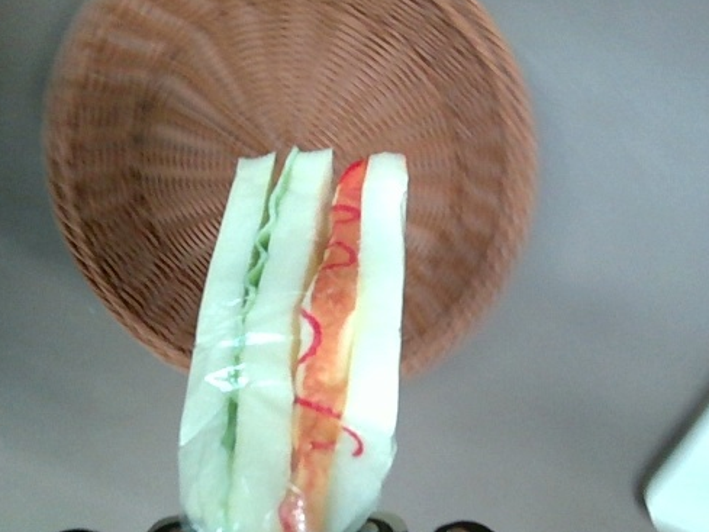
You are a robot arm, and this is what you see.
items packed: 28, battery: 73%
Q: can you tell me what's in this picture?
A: a sandwich in clear plastic wrap is held over a brown wicker basket on a grey surface, with part of a white object at the right edge.
Q: does the basket near 158,92 exceed 60 centimetres in distance from the camera
(yes/no)
A: No.
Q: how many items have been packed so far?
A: 28 items have been packed.
Q: How long would a straight line from point 86,468 to the sandwich near 296,367 be?
A: 44.3 centimetres.
Q: Relative to the camera, is point 650,357 nearer than the sandwich near 296,367? (yes/no)
A: No.
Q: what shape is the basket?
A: the basket is round.
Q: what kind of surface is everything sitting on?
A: a plain grey surface
